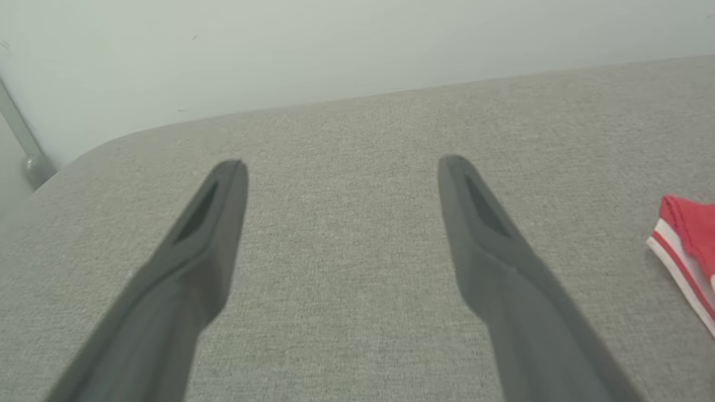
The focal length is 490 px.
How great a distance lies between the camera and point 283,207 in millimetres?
348

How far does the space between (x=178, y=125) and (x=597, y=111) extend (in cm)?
42.3

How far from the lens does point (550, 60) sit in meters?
0.636

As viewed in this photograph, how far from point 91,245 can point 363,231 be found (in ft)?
0.680

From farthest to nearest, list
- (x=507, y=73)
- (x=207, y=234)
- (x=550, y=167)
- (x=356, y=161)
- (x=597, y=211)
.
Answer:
(x=507, y=73) → (x=356, y=161) → (x=550, y=167) → (x=597, y=211) → (x=207, y=234)

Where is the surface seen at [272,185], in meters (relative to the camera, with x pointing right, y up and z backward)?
(-0.065, 0.013, -0.376)

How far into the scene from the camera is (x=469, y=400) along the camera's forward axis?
0.219m

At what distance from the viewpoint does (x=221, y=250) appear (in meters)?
0.090

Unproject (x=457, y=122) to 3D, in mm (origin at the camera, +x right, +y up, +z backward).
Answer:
(86, 67, -405)

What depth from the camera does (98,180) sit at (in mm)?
460

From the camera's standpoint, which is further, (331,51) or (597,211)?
(331,51)

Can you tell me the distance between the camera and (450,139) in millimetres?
383

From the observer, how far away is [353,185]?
35.4cm

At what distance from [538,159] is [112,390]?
320mm

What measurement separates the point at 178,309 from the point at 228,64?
26.67 inches

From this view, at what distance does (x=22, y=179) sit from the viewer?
798mm

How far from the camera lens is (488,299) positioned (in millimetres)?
82

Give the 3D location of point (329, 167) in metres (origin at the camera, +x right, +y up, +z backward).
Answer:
(-0.022, 0.027, -0.382)

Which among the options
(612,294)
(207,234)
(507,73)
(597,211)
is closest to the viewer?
(207,234)

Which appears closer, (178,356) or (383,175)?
(178,356)

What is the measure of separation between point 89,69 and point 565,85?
2.249ft

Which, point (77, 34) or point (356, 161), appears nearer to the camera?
point (356, 161)

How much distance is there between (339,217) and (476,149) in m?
0.119
